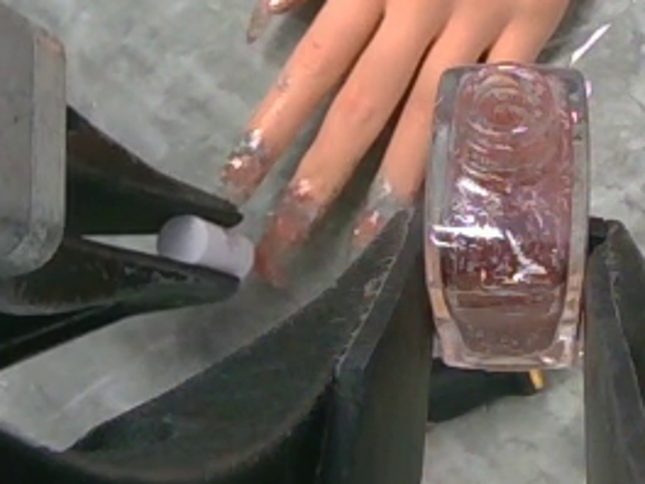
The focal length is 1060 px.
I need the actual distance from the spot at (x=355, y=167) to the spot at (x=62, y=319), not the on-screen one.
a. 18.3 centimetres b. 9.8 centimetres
b
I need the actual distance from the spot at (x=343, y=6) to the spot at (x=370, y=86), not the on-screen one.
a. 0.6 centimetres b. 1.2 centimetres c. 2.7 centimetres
c
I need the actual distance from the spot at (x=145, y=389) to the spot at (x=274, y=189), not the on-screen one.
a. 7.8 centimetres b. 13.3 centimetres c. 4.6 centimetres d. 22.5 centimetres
a
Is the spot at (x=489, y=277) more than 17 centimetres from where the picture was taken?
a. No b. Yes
a
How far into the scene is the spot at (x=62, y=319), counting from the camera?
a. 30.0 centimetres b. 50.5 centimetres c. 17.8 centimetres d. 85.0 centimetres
a
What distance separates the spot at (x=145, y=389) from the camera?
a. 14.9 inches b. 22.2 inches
a
